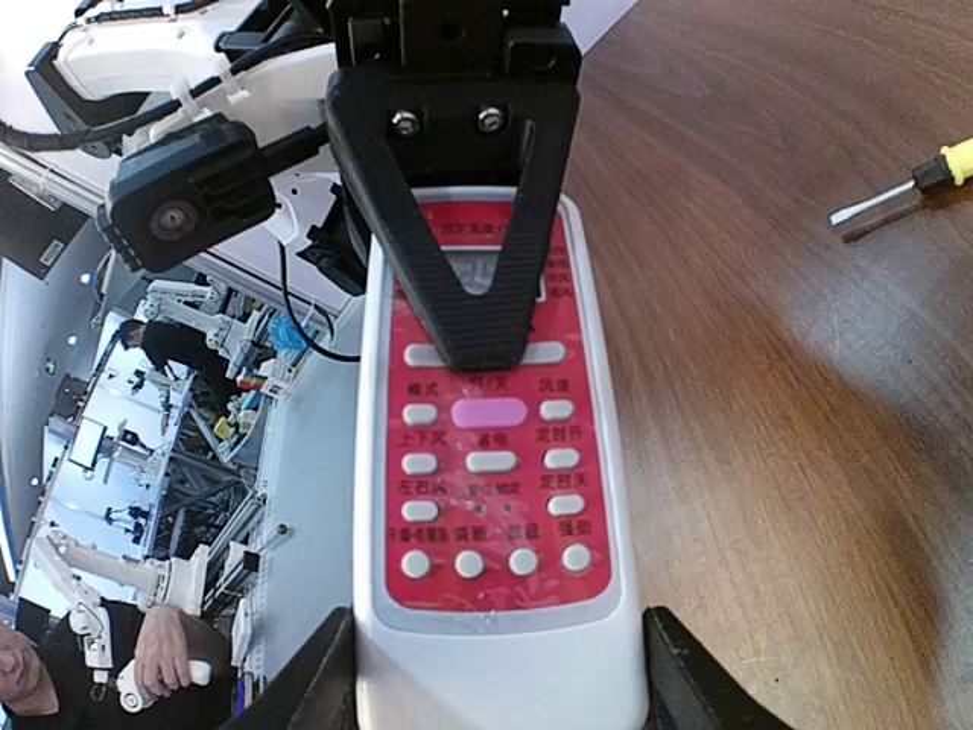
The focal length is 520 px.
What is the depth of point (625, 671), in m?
0.075
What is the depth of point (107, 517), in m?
2.972
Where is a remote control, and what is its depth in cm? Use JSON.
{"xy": [497, 612], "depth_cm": 8.1}
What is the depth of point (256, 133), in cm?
13.7
